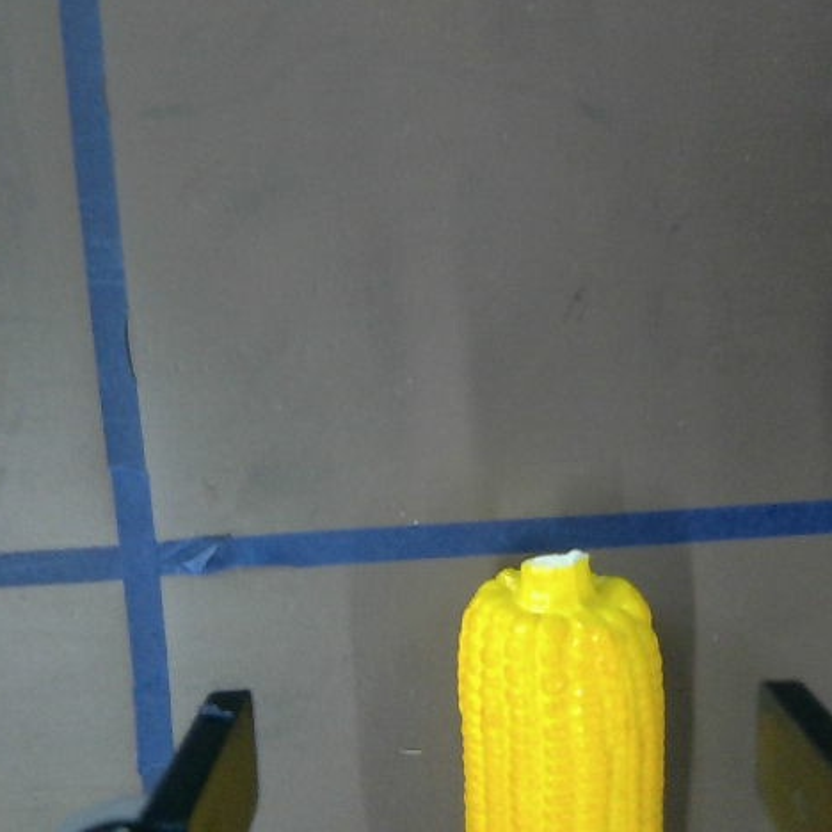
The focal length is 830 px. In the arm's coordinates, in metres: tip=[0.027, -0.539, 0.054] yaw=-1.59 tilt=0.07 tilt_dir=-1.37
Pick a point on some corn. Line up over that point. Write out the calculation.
Corn: at (560, 655)
Where the gripper would land: (480, 632)
Gap right in the image ≈ 0.018 m
Gap up in the image ≈ -0.002 m
Image right, in the arm's axes = (cos(yaw), sin(yaw)) = (cos(-1.59), sin(-1.59)) = (-0.019, -1.000)
Image up, in the arm's axes = (-sin(yaw), cos(yaw)) = (1.000, -0.019)
Move = gap right · image right + gap up · image up = 0.018 · (-0.019, -1.000) + (-0.002) · (1.000, -0.019) = (-0.002, -0.018) m
Target = tip + move = (0.027, -0.539) + (-0.002, -0.018) = (0.025, -0.557) m
Distance to move = √((-0.002)² + (-0.018)²) = 0.018 m
Lined up before the move (within 0.02 m)? 0.018 < 0.02, so yes
